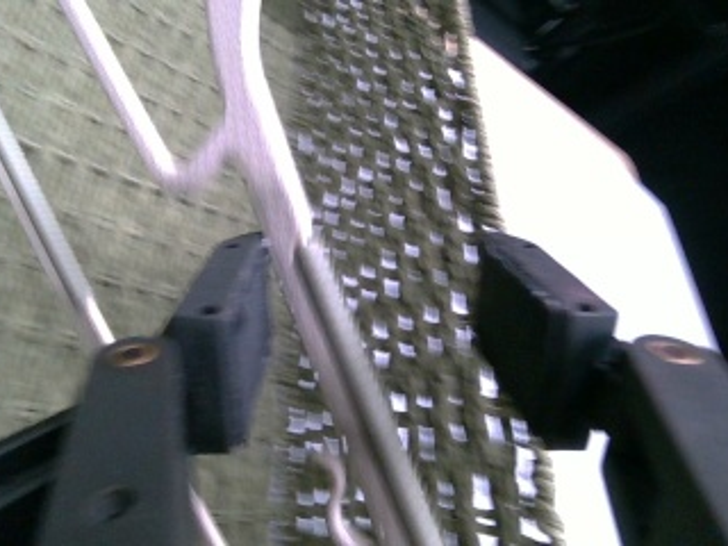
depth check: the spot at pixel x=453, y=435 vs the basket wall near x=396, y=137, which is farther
The basket wall near x=396, y=137.

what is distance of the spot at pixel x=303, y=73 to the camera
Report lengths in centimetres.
29.4 centimetres.

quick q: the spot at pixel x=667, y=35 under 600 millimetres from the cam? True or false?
False.

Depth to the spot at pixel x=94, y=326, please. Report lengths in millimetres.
173 millimetres.

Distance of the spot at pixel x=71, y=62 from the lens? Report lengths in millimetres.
202 millimetres.

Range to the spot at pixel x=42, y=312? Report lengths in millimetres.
164 millimetres.

